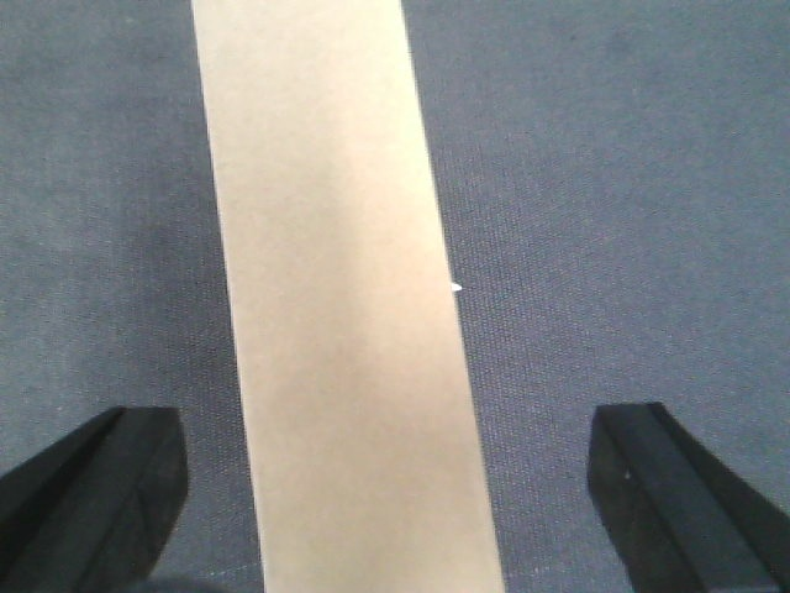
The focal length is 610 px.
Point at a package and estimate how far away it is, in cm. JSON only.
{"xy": [333, 247], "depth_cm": 15.2}
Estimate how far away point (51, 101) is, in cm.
30.2
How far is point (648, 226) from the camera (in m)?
0.30
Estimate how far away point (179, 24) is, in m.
0.31
